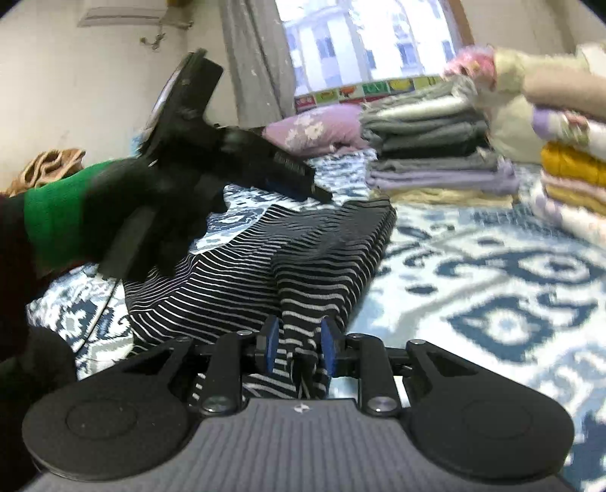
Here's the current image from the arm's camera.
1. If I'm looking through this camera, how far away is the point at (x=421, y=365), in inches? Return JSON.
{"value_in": 2.8}
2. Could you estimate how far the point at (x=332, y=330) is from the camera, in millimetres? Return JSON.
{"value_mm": 109}
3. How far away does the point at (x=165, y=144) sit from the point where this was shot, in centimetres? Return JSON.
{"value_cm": 15.5}
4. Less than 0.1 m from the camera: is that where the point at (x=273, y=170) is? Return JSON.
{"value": false}
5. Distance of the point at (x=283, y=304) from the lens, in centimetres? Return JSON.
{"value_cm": 22.9}
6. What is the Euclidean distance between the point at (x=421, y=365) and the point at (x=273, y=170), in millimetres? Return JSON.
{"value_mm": 160}
